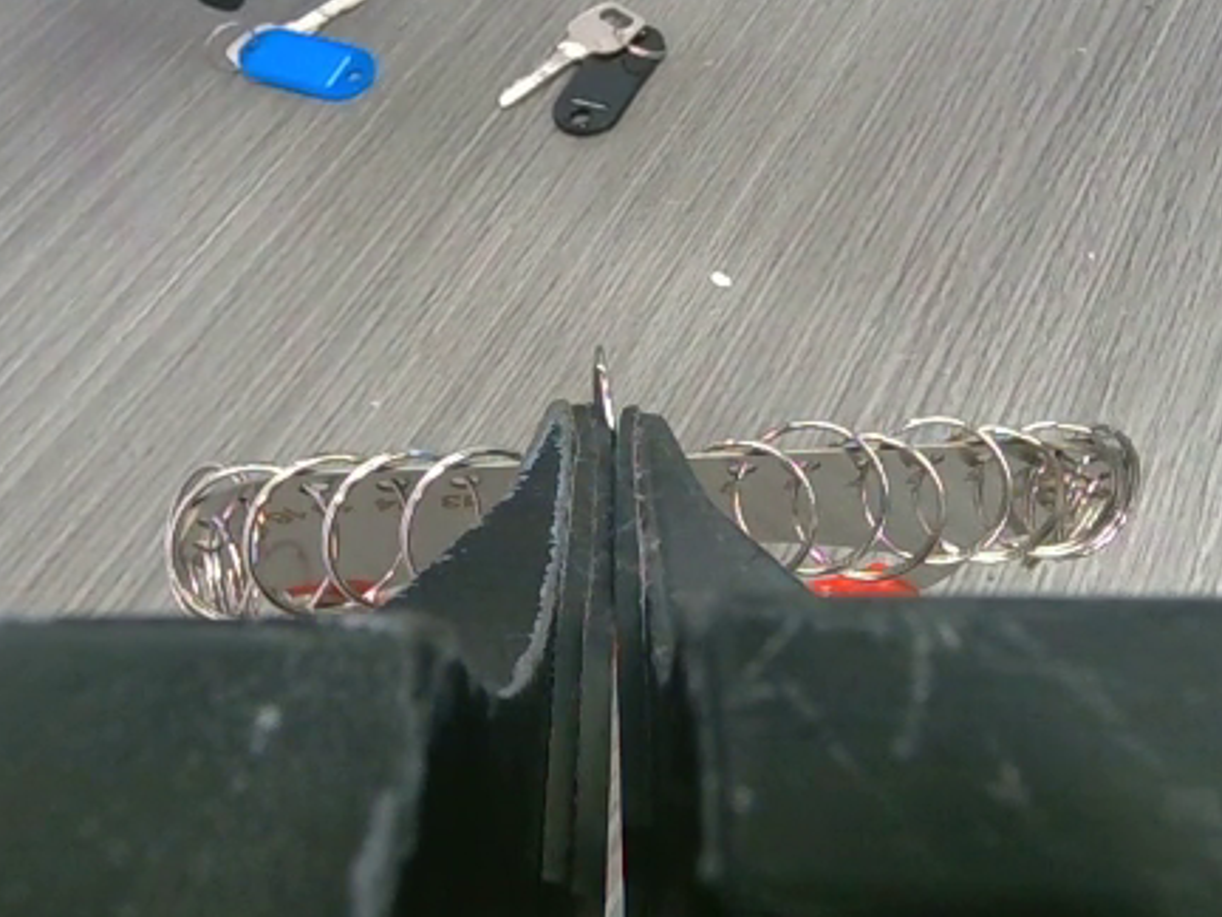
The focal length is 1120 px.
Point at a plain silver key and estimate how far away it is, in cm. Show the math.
Location: (598, 29)
Opposite edges: (499, 100), (630, 12)
Size in pixels = √((630 − 499)² + (100 − 12)²) = 158 px
Real size ≈ 5.2 cm
Depth = focal length × real size / size in pixels = 1120 × 5.2 / 158 = 36.9 cm
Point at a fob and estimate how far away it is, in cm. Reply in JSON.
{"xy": [298, 63], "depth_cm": 35.8}
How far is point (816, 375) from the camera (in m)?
0.277
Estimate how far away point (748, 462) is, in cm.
15.7
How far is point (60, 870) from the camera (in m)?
0.030
